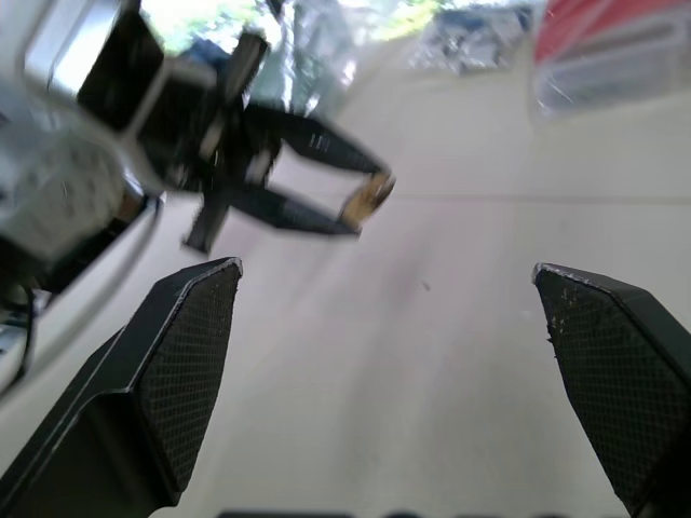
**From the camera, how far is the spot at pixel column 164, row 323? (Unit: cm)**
6.6 centimetres

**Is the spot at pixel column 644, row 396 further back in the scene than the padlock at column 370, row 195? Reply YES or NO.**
NO

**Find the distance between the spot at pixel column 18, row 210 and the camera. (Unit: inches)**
7.2 inches

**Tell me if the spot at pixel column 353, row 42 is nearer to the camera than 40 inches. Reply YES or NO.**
YES

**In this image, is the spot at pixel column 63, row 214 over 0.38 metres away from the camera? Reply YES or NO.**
NO

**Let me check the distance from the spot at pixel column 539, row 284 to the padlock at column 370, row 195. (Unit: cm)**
9.9 centimetres

